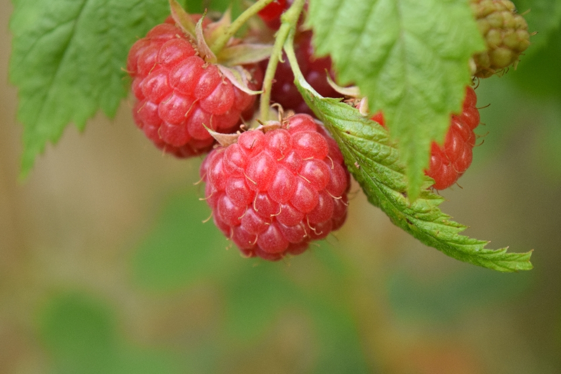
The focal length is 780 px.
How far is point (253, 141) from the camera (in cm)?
10.2
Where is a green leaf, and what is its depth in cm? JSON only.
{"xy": [392, 186], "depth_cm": 9.8}
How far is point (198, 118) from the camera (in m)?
0.108
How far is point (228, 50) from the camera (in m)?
0.111
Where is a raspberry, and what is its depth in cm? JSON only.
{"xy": [277, 187], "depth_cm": 10.1}
